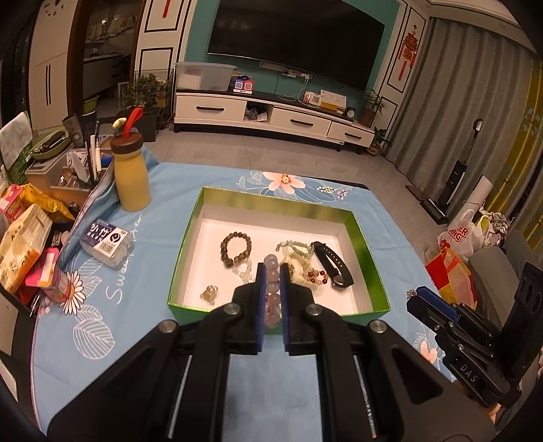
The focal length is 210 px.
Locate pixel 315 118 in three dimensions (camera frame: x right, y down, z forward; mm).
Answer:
(413, -912, 1787)

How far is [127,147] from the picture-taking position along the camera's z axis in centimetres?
26.4

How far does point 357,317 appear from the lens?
8.66 inches

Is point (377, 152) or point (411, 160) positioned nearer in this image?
point (411, 160)

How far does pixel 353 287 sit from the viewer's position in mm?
324

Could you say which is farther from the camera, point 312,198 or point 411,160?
point 411,160

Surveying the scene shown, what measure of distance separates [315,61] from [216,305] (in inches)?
84.89

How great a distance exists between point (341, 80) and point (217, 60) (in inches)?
49.36

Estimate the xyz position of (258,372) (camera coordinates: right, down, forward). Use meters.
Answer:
(-0.016, 0.193, 0.204)

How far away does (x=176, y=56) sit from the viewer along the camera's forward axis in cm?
132.1

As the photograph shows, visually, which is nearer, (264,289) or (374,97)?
(264,289)

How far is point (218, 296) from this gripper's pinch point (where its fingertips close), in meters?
0.176

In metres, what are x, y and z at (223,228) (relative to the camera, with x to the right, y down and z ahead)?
(-0.086, 0.023, 0.365)

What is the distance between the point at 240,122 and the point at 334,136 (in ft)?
3.149

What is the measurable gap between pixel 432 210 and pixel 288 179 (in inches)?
74.12

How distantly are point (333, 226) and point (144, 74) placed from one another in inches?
81.87

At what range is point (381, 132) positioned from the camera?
2.255 meters

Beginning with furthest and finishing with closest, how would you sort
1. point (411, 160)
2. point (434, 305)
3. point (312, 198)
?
point (411, 160) → point (312, 198) → point (434, 305)

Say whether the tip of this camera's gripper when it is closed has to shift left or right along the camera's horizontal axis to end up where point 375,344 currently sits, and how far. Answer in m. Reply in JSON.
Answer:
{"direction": "right", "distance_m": 0.036}

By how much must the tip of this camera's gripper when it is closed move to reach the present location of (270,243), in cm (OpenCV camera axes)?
(-0.1, 1.4, 23.6)

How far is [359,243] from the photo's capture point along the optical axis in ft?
1.100

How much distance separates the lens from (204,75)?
52.82 inches

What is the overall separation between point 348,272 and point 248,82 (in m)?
1.739

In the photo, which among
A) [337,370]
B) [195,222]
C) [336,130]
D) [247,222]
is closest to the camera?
[337,370]

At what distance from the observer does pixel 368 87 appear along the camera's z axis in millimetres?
1889

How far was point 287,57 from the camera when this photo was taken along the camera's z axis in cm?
153.6

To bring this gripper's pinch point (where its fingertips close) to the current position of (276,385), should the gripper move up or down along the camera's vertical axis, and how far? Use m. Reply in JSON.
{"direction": "down", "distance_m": 0.174}
